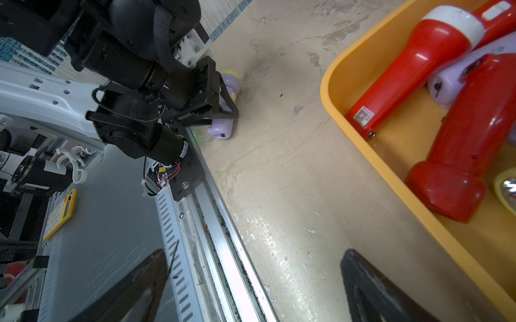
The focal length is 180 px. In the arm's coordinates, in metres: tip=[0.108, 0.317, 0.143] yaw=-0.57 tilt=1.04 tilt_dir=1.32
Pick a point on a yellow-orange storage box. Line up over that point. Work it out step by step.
Yellow-orange storage box: pixel (349, 83)
Where the gripper would land: (312, 264)
Offset right in the image ≈ 0.077 m
Offset up in the image ≈ 0.176 m
Image right, in the arm's axes = (cos(yaw), sin(yaw)) = (cos(-0.57), sin(-0.57)) = (0.842, -0.540)
Image up, in the arm's axes = (-sin(yaw), cos(yaw)) = (0.540, 0.842)
Move = offset right * image right + offset up * image up = 0.077 * (0.842, -0.540) + 0.176 * (0.540, 0.842) = (0.160, 0.107) m
New position = tip + move = (0.108, 0.317) + (0.160, 0.107) = (0.268, 0.424) m
Distance to move = sqrt(0.160^2 + 0.107^2) = 0.192 m
Lined up to begin with (within 0.02 m)? 0.192 >= 0.02, so no
